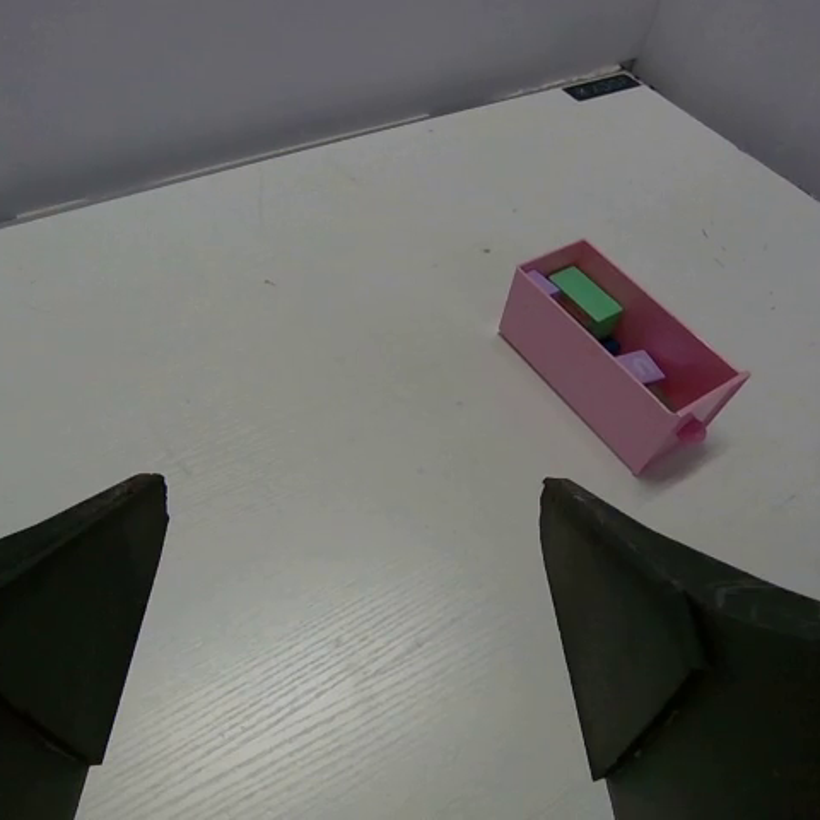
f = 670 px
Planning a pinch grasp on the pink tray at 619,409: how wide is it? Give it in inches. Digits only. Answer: 3.9
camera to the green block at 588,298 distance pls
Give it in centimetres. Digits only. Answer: 52.8
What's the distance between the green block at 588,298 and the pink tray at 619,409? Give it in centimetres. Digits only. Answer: 10.2
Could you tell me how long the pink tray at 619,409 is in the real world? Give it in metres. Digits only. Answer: 0.177
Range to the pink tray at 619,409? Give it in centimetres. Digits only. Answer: 47.6
